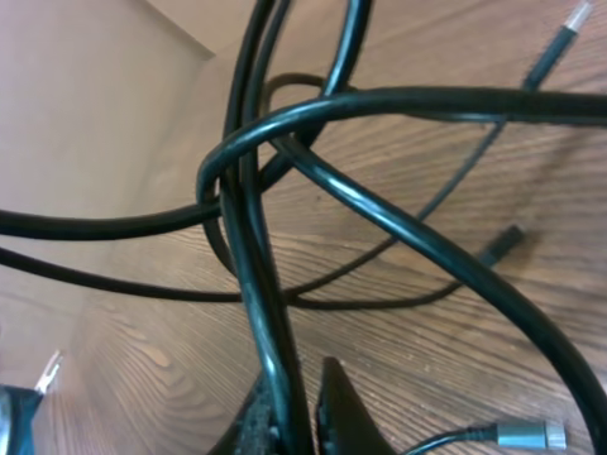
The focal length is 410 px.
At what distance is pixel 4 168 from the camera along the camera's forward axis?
0.756 meters

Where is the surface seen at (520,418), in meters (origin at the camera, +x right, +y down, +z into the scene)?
(0.099, 0.087, 0.183)

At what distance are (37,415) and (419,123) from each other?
85.6 centimetres

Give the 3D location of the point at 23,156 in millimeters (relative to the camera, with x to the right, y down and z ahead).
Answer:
(-521, -133, 771)

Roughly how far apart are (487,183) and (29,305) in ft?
2.776

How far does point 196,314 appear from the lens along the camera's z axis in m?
0.460

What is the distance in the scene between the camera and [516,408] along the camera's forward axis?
0.610ft

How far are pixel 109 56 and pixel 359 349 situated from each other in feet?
2.740

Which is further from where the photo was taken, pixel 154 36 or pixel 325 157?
pixel 154 36

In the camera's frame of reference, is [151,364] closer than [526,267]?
No

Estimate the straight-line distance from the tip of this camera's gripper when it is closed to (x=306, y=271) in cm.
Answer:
25.0

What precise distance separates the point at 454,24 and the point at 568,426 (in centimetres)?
30.0

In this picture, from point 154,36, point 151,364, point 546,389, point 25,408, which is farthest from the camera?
point 154,36

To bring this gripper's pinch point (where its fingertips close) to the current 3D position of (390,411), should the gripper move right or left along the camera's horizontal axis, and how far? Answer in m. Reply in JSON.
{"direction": "right", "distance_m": 0.048}

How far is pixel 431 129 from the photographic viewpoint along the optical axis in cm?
30.2

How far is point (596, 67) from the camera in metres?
0.224

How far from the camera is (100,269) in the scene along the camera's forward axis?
2.783 ft

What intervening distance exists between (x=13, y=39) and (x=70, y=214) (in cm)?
32.9

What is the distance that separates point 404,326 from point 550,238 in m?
0.096

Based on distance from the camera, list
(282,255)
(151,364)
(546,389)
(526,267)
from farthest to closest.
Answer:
(151,364) > (282,255) > (526,267) > (546,389)

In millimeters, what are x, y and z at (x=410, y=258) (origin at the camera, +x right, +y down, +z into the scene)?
(71, 20, 268)

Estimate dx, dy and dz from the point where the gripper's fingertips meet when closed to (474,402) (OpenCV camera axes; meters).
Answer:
(0.083, 0.053, 0.106)

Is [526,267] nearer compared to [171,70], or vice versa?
[526,267]

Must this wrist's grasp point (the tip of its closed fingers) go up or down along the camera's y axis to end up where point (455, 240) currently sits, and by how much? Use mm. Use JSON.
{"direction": "up", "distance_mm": 26}

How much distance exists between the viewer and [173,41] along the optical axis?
91.0 cm

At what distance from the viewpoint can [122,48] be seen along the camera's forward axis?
2.795 ft

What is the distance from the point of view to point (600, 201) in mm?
195
